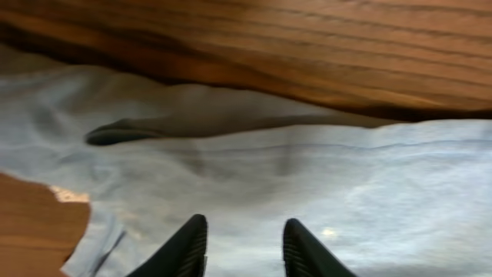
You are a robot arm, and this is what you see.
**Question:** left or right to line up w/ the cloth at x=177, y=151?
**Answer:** I'd say left.

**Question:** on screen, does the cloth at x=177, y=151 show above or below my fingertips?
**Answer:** In the picture, the cloth at x=177, y=151 is above the fingertips.

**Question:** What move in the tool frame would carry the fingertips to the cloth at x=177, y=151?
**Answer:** Shift 2.7 cm left, 2.4 cm up and 1.7 cm forward.

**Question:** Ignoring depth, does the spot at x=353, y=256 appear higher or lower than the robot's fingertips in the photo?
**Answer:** In the photo, the spot at x=353, y=256 appears lower than the robot's fingertips.

